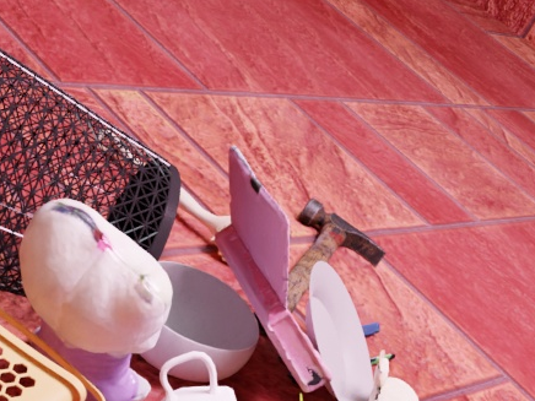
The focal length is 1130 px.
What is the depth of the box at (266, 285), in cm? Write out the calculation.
Opposite edges: (230, 148), (315, 390)
Physical span ≈ 24.5 cm
Span in the image = √((315 - 230)² + (390 - 148)²) = 256 px
Distance from the camera = focal length · physical span / span in the image = 1130 · 24.5 / 256 = 108.1 cm
